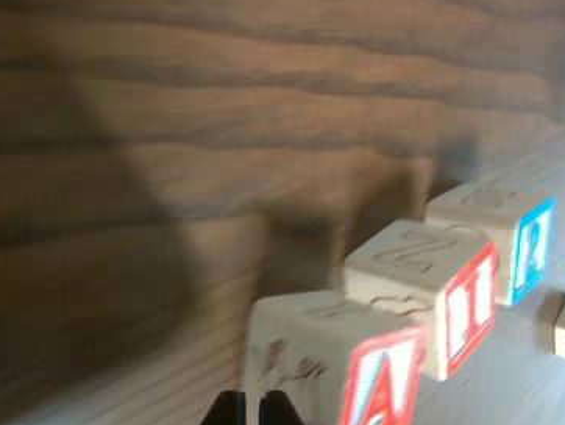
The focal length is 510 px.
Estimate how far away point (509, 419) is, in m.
0.29
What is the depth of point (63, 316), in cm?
9.0
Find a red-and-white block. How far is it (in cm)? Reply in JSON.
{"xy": [420, 274], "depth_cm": 12.7}
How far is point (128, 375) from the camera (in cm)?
10.2
